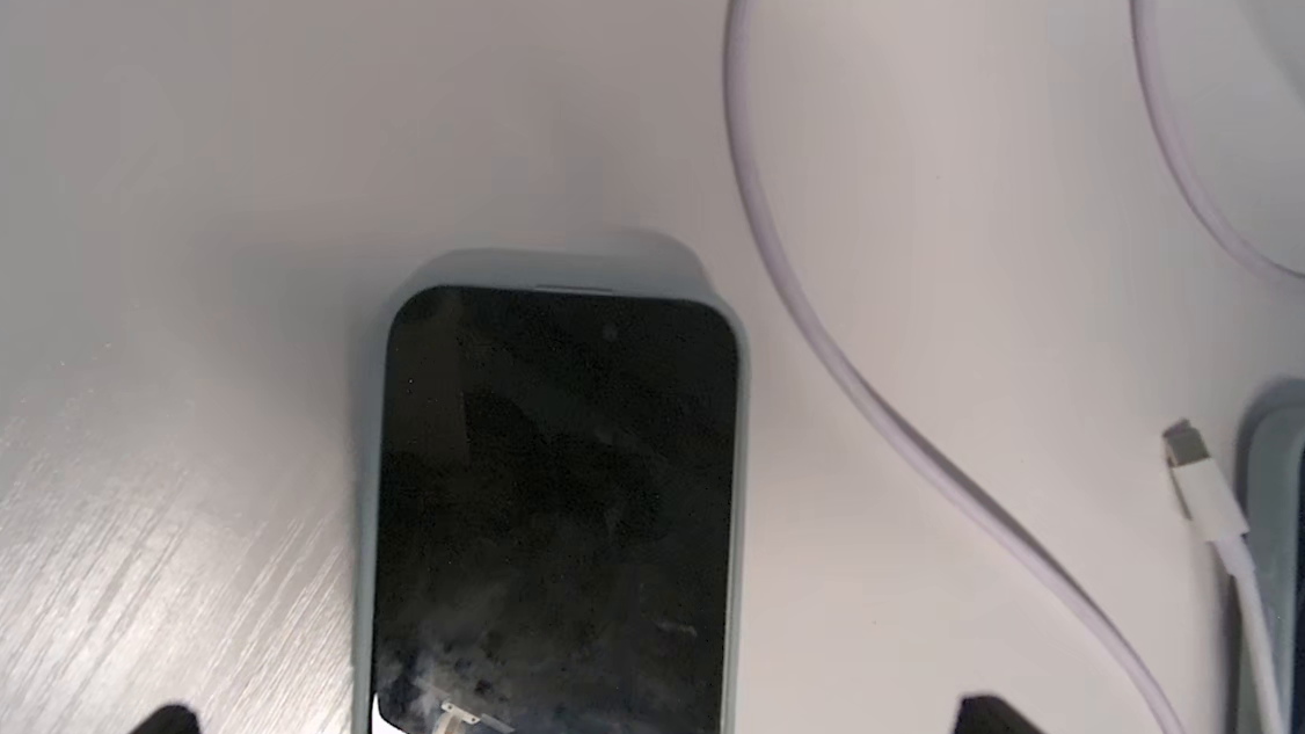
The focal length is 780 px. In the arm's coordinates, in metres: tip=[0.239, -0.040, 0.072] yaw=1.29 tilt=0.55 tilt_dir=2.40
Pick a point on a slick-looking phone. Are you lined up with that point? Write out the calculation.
Slick-looking phone: at (559, 491)
Going straight down, the gripper lands at: (504, 562)
Error right in the image: about 0.011 m
Error up in the image: about 0.012 m
Image right, in the arm's axes = (cos(yaw), sin(yaw)) = (cos(1.29), sin(1.29)) = (0.277, 0.961)
Image up, in the arm's axes = (-sin(yaw), cos(yaw)) = (-0.961, 0.277)
Move = error right * image right + error up * image up = 0.011 * (0.277, 0.961) + 0.012 * (-0.961, 0.277) = (-0.008, 0.014) m
Goal = tip + move = (0.239, -0.040) + (-0.008, 0.014) = (0.231, -0.026) m
Length of the move = sqrt((-0.008)^2 + 0.014^2) = 0.016 m
Lined up (within 0.02 m)? 0.016 < 0.02, so yes
